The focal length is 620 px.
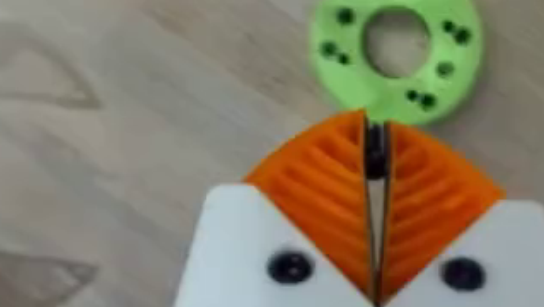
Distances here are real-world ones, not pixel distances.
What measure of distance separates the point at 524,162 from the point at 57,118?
271mm

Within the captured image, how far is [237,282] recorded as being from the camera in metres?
0.138

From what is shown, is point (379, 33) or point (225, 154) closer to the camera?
point (379, 33)

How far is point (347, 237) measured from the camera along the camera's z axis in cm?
15.6

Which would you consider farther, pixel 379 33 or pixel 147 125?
pixel 147 125

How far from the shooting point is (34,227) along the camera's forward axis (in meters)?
0.404

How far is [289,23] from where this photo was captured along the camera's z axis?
34.6 centimetres

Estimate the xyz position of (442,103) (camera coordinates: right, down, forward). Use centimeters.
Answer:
(8.8, -2.6, 31.4)

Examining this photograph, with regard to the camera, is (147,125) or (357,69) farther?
(147,125)

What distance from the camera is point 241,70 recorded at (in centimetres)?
35.7

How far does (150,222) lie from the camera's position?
0.387 m

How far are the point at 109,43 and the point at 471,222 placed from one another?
0.273 metres

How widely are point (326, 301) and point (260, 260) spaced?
0.062 feet

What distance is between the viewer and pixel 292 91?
1.157 feet

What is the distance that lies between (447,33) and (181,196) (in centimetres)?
18.1

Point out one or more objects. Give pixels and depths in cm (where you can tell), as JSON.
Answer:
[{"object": "green disc", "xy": [396, 41], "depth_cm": 33.0}, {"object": "thin dark screw", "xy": [374, 150]}]

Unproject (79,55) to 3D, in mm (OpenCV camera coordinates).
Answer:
(-110, -58, 377)

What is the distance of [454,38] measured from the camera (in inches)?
12.19
